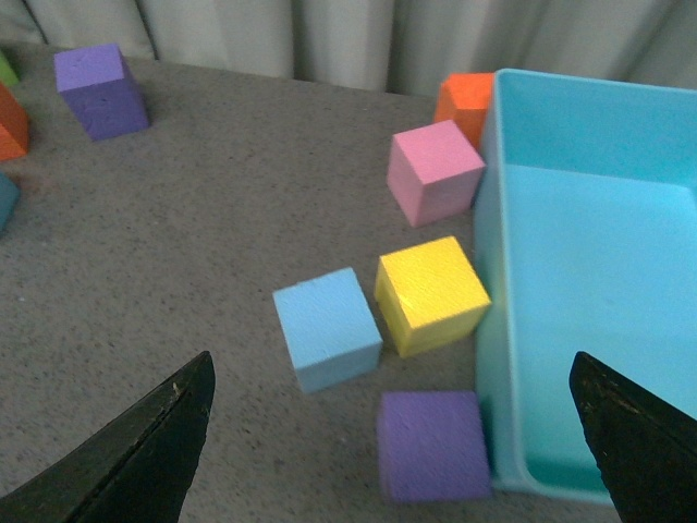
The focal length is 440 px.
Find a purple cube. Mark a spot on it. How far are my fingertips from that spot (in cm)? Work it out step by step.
Where the fingertips would meet: pixel (383, 364), depth ≈ 10.0 cm
Purple cube: pixel (432, 445), depth ≈ 24.8 cm
Forward = object depth − fingertip depth = 24.8 − 10.0 = 14.8 cm
Right of the fingertips ≈ 4.0 cm
Down from the fingertips ≈ 8.0 cm
Distance = √(forward² + right² + down²) = √(14.8² + 4.0² + 8.0²) = 17.3 cm
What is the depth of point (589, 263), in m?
0.39
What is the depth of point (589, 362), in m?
0.10
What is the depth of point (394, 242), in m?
0.39
